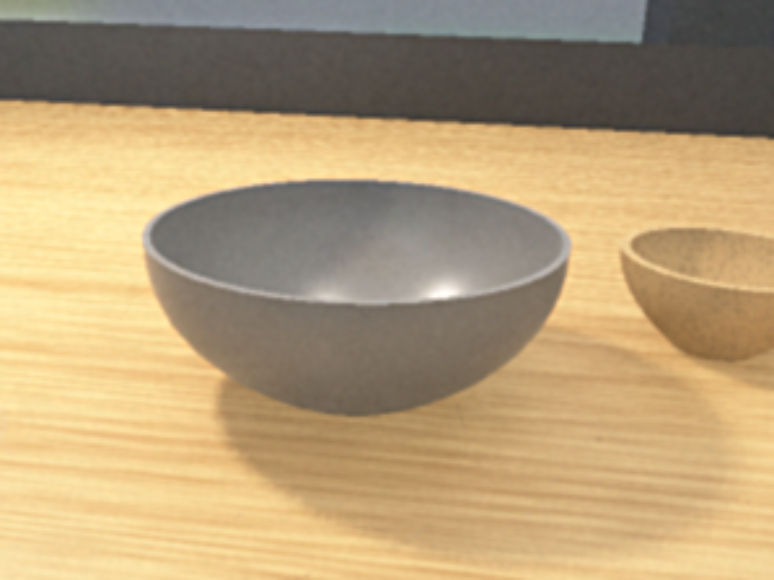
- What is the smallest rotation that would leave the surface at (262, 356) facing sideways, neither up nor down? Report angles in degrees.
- Approximately 22°.
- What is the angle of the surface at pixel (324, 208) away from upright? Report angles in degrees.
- Approximately 11°.
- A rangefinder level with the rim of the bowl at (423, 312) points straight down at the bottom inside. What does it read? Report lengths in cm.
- Approximately 7 cm.
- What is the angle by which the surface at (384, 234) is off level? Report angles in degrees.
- Approximately 65°.
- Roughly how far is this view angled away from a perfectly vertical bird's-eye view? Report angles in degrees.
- Approximately 69°.
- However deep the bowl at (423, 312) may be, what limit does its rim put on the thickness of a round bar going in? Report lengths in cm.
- Approximately 17 cm.
